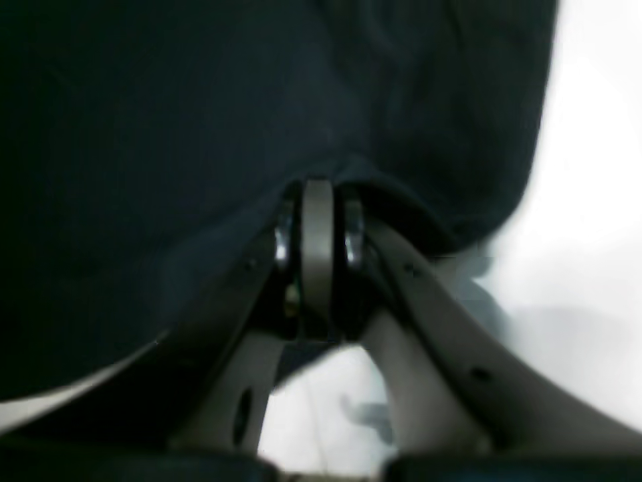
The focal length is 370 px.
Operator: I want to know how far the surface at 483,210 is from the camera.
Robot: ~177 mm
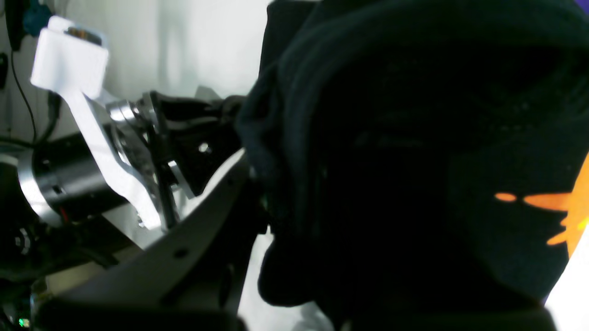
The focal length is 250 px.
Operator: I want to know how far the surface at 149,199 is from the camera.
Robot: ~170 mm
